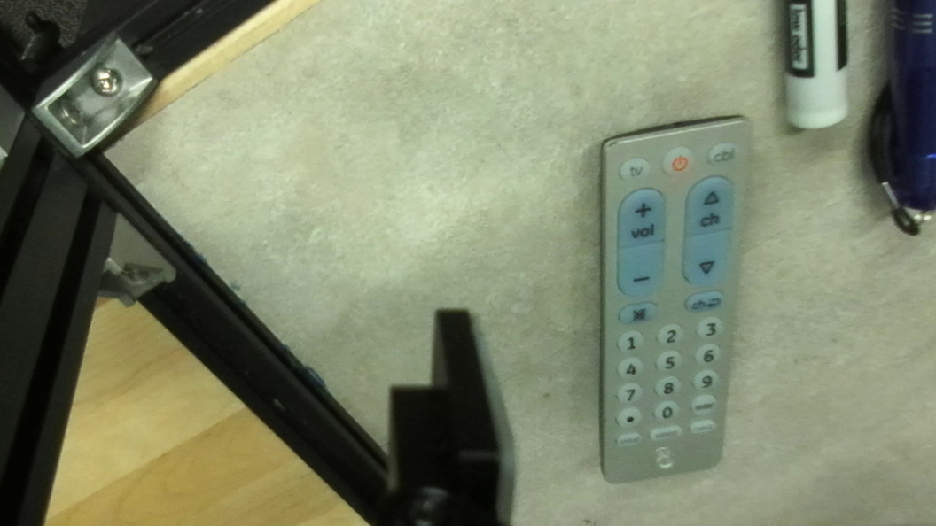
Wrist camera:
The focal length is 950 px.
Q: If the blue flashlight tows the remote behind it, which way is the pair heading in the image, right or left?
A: right
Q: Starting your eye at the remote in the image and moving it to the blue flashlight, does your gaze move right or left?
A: right
